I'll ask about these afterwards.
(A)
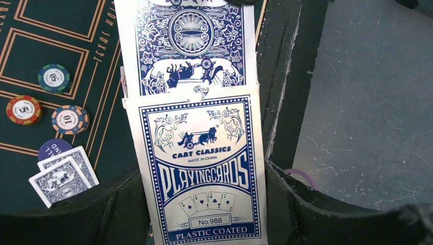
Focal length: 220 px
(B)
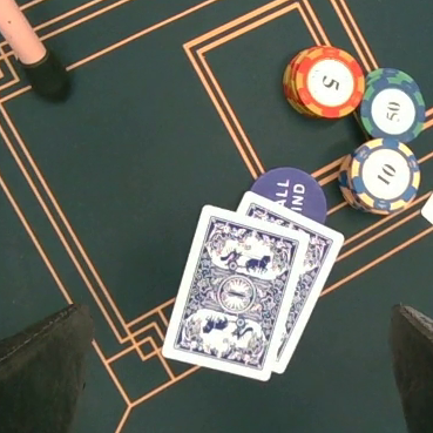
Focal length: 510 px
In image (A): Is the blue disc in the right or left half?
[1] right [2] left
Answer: [2]
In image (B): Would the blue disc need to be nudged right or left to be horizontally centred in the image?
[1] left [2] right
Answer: [1]
